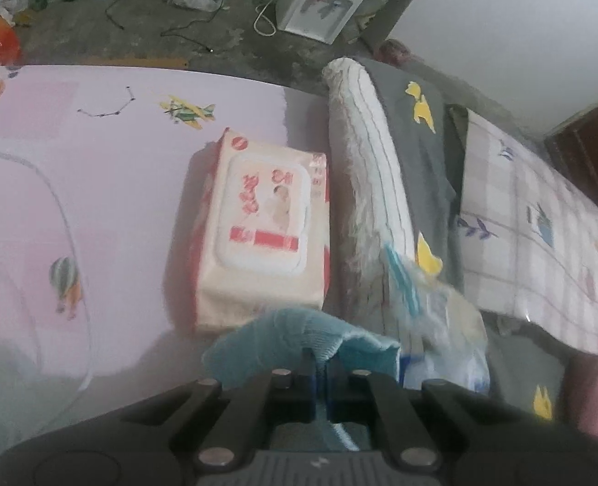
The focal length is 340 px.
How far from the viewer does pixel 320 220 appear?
0.310 m

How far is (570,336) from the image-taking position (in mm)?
389

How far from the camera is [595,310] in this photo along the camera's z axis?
442mm

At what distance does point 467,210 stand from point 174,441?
0.404 m

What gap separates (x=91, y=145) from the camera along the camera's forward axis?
0.305 m

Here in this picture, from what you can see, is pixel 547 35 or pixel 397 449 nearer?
pixel 397 449

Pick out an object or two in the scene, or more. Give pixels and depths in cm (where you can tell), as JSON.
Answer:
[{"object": "checked pink-and-white cloth", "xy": [545, 248], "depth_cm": 39.5}, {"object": "pink bed sheet", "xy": [86, 184], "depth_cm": 28.9}, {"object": "rolled white fringed towel", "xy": [375, 170], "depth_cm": 31.7}, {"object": "blue towel", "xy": [288, 336]}]

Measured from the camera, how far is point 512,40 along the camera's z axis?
137.1 cm

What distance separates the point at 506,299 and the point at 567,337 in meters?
0.176

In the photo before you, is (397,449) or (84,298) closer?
(397,449)

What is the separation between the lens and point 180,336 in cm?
27.4

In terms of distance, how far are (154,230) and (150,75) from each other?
0.217 m

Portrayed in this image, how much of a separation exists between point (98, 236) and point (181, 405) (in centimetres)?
25.4

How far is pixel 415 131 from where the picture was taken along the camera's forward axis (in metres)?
0.377

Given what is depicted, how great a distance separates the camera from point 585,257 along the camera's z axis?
1.566ft

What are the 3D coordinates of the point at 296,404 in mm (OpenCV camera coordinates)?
(-1, 46, 91)

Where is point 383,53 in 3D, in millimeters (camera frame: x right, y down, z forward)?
(394, -947, 1490)

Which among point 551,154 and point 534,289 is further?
point 551,154
